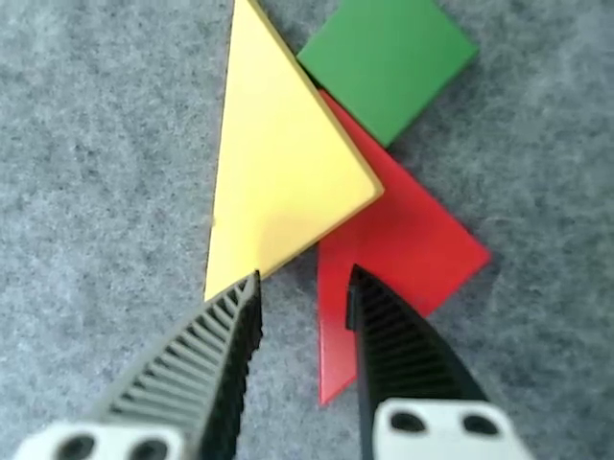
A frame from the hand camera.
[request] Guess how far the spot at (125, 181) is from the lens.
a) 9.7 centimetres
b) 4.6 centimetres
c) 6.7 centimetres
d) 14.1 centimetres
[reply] d
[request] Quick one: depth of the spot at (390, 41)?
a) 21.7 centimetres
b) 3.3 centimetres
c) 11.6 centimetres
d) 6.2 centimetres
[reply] c
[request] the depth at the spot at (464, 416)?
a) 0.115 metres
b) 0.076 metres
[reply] b
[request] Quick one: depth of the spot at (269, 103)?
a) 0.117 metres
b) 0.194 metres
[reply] a
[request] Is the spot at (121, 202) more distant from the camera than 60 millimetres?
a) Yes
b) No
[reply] a
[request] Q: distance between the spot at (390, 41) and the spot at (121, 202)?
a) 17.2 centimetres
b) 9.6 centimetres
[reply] b
